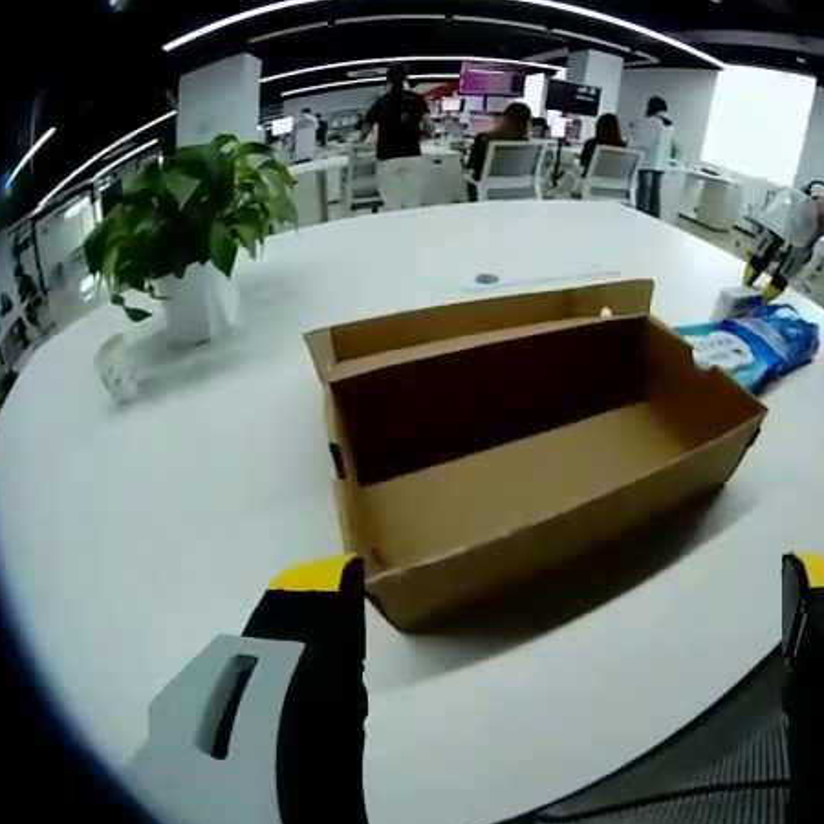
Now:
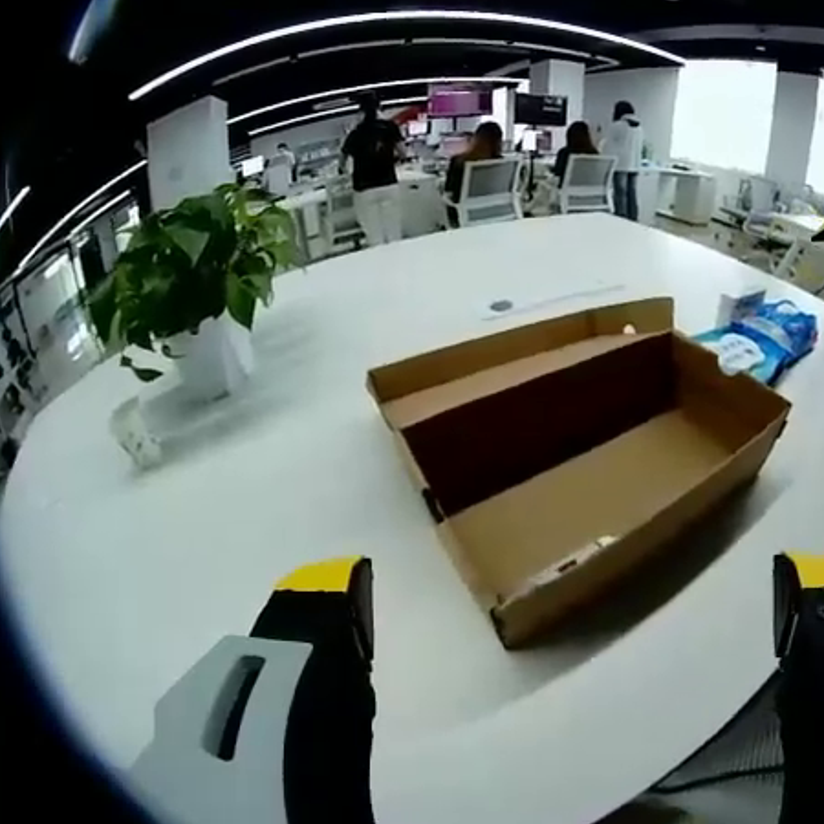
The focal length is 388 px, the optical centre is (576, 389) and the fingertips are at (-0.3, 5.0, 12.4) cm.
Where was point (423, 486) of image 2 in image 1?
[333, 440]
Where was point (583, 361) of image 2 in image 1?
[538, 334]
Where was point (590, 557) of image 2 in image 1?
[493, 541]
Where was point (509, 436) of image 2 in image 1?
[449, 405]
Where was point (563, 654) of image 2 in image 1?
[467, 645]
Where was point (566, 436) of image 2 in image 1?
[517, 415]
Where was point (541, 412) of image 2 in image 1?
[486, 384]
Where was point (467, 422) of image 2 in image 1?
[404, 382]
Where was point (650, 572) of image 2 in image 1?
[584, 571]
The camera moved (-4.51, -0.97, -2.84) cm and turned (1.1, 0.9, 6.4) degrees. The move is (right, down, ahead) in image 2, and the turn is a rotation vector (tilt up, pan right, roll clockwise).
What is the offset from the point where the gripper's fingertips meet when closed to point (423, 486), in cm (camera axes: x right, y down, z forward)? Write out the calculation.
Same point in image 1: (333, 440)
Lens distortion: too large to triangulate
Estimated depth ≈ 22.0 cm
Right of the camera ≈ -9.4 cm
Down from the camera ≈ 5.9 cm
Offset = (right, down, depth) − fingertips = (-9.4, 5.9, 22.0) − (-0.3, 5.0, 12.4) = (-9.1, 0.9, 9.6) cm
If I closed now, would that point be between the fingertips? no
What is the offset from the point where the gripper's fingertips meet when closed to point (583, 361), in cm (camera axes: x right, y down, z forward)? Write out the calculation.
Same point in image 1: (538, 334)
Lens distortion: small
Corrected for the turn = (538, 334) rotated by (-1.1, -0.9, -6.4) degrees = (526, 346)
Disparity in x = 526 − 583 = -57 px
Pixels from centre = 526 − 576 = -50 px
Depth = (focal length × move right − pixels from centre × move ahead) / disparity = (388 × (-4.51) − (-50) × (-2.84)) / (-57) = (-1749.88 − 142) / (-57) = -1891.88 / (-57) = 33.2 cm
Right of the camera = (x − centre x) × depth / focal length = (583 − 576) × 33.2 / 388 = 0.6 cm
Down from the camera = (y − centre y) × depth / focal length = (361 − 389) × 33.2 / 388 = -2.4 cm
Offset = (right, down, depth) − fingertips = (0.6, -2.4, 33.2) − (-0.3, 5.0, 12.4) = (0.9, -7.4, 20.8) cm
If I closed now, would that point be between the fingertips? no
